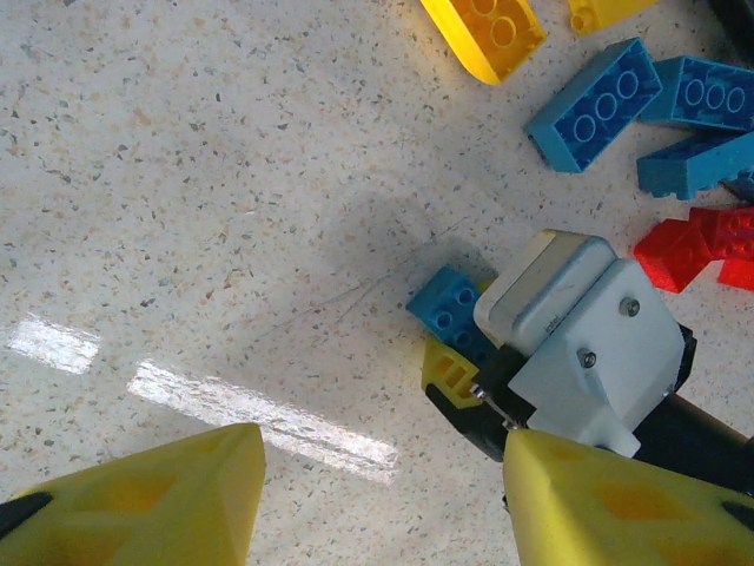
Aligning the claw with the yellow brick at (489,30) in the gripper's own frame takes 4.5 cm to the right and 8.1 cm up.
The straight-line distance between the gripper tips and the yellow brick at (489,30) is 18.5 cm.
